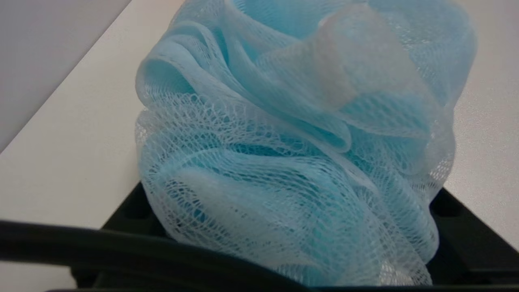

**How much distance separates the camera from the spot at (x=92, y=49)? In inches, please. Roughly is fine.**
9

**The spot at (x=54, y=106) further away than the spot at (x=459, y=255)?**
yes

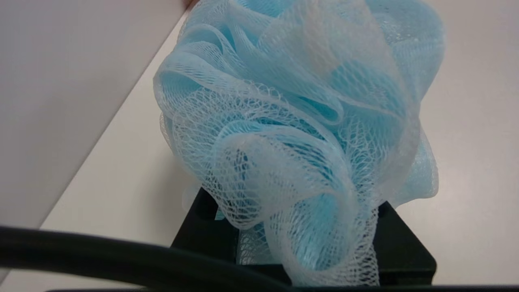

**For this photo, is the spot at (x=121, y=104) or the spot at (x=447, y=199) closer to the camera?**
spot at (x=447, y=199)

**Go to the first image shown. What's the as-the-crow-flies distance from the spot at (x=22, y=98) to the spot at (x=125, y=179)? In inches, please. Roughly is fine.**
4

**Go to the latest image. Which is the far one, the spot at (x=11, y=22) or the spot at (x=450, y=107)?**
spot at (x=450, y=107)

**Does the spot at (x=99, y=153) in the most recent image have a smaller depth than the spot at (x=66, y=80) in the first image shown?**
no

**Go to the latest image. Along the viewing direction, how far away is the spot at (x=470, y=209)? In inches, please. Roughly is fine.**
8

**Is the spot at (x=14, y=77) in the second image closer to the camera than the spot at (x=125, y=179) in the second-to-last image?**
no

